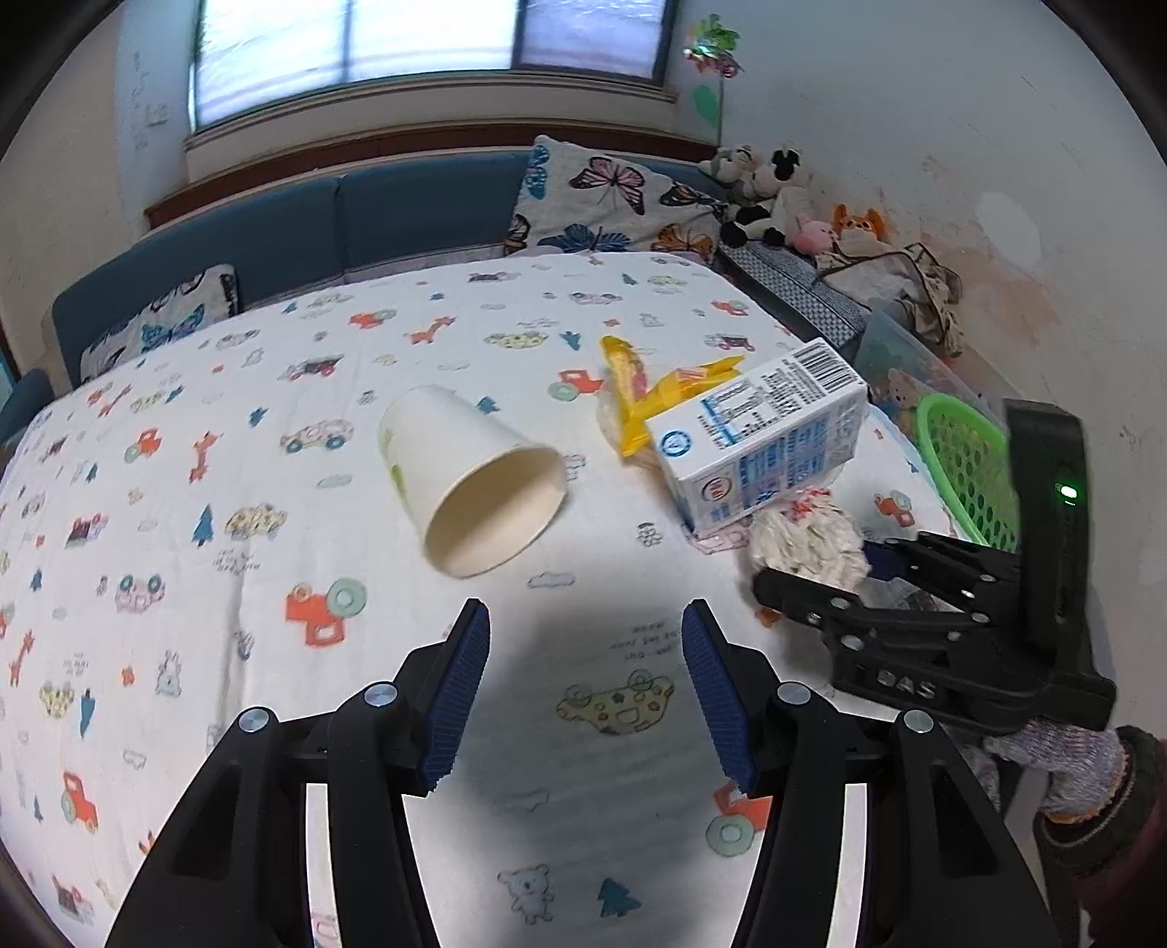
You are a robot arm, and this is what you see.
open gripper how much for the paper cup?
6.2 cm
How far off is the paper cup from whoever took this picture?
20.2 cm
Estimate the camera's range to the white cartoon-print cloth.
20.1 cm
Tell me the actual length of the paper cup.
9.6 cm
